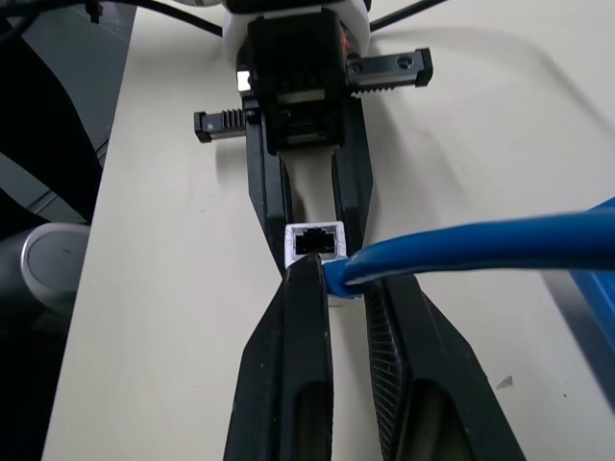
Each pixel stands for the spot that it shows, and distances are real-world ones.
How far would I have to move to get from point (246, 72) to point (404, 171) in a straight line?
8.7 centimetres

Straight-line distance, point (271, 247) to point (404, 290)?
7.8 centimetres

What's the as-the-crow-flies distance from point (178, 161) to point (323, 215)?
8.7 centimetres

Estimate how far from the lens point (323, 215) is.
17.5 centimetres

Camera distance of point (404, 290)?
7.4 centimetres

